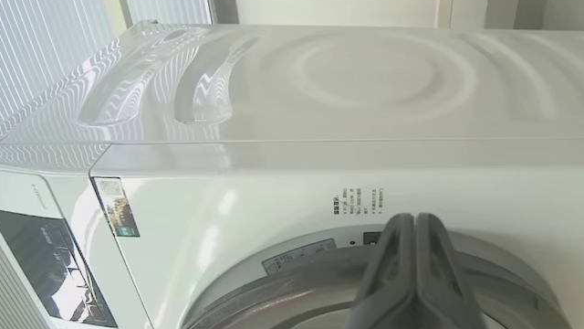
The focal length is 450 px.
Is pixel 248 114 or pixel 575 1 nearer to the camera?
pixel 248 114

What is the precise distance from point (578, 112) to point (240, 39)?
50.1 cm

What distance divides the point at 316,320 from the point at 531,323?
23.1 cm

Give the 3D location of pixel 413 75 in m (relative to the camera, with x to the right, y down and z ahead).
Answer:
(0.155, -0.118, 0.579)

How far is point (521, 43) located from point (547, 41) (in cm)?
5.5

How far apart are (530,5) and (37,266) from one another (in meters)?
1.120

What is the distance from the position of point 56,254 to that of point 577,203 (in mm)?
541

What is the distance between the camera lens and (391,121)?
0.471m

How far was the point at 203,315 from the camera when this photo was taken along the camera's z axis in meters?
0.457

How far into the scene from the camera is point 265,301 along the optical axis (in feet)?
1.407

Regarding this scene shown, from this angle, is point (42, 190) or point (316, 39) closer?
point (42, 190)

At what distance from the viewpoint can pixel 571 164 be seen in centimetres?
37.4

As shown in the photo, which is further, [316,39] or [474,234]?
[316,39]

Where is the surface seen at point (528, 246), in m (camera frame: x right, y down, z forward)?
(0.241, 0.084, 0.425)

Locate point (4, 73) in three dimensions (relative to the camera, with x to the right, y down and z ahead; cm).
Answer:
(-84.1, -26.7, 156.0)

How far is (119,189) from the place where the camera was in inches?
17.58

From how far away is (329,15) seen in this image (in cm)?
135.7

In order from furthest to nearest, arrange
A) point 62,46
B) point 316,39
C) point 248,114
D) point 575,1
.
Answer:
point 62,46 > point 575,1 > point 316,39 > point 248,114

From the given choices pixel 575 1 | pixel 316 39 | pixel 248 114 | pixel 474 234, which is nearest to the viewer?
pixel 474 234

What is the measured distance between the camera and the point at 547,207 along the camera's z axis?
39.7cm

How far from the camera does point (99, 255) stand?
498 millimetres

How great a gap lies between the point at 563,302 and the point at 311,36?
0.534m

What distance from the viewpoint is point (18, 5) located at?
145.2 cm
